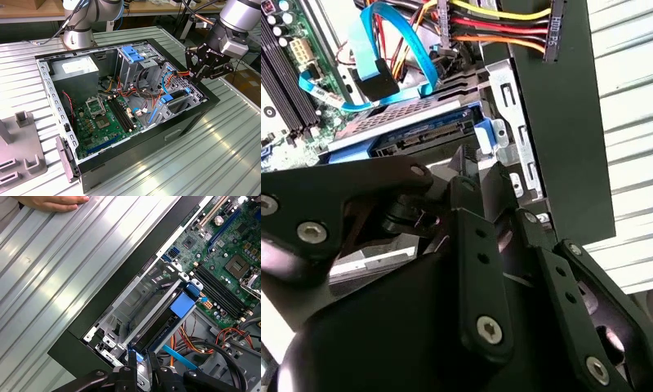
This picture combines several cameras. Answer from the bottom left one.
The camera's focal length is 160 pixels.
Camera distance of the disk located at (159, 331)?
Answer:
20.0 cm.
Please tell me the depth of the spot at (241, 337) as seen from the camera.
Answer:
30.2 cm.
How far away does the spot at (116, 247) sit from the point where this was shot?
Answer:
35.2 cm.
